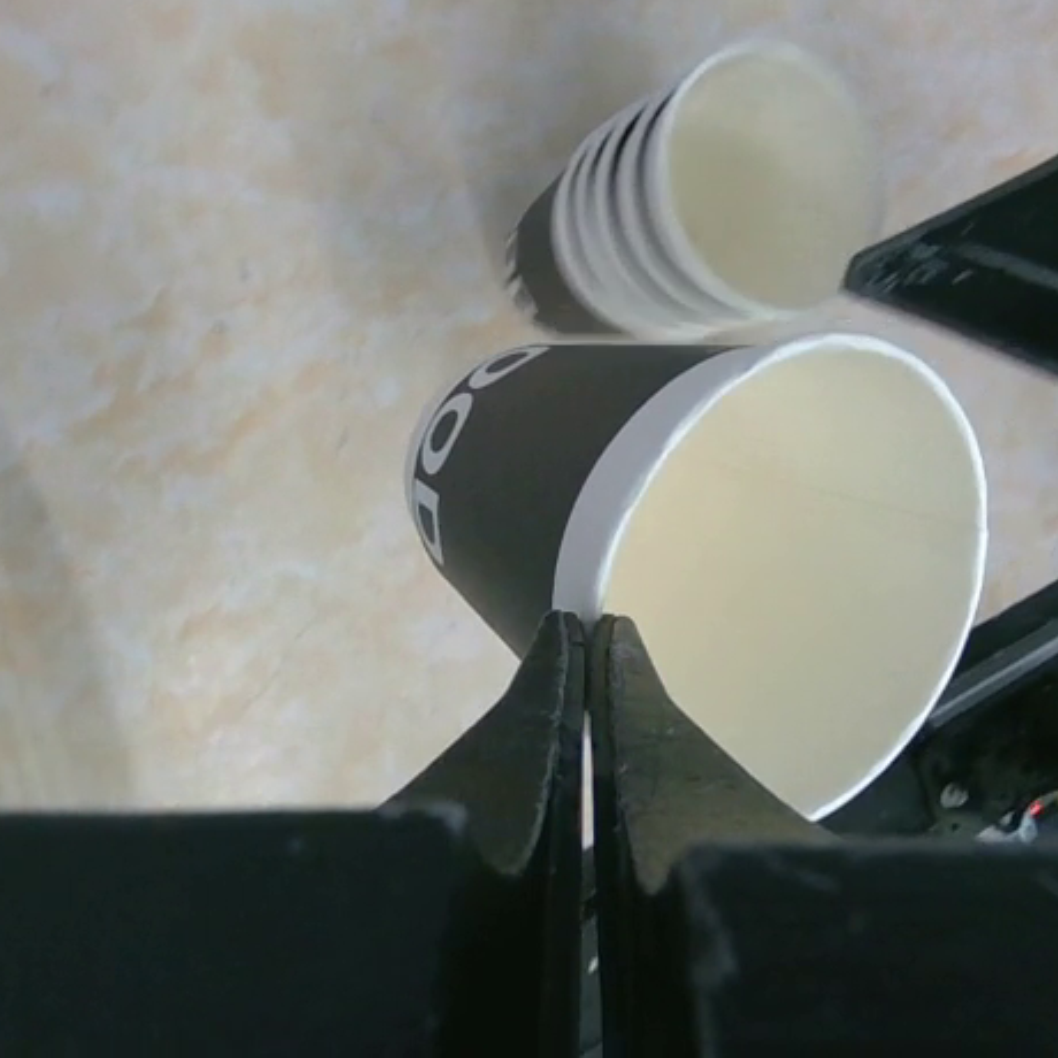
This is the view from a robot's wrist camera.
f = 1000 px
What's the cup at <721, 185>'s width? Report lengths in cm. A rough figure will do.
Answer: 8 cm
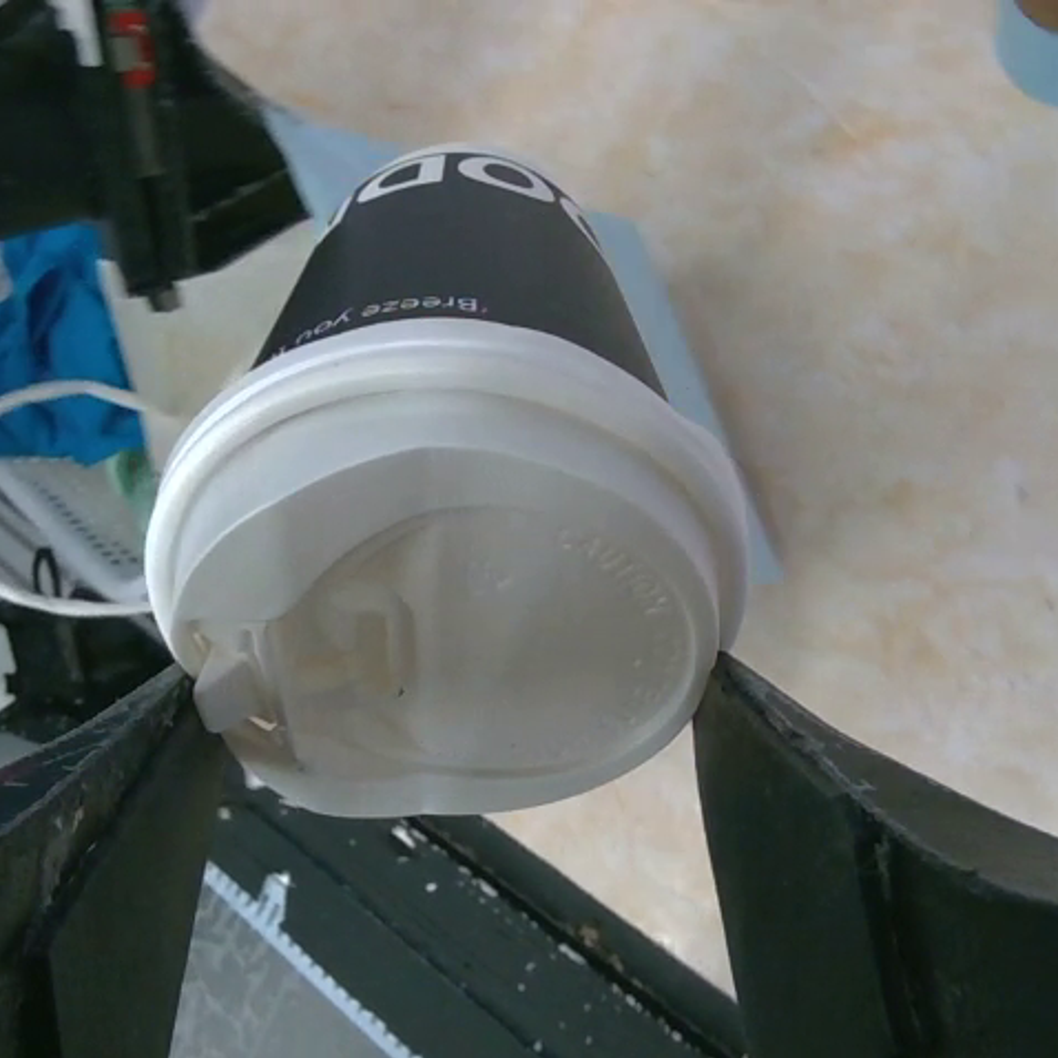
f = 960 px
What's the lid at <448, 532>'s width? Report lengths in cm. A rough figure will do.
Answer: 8 cm
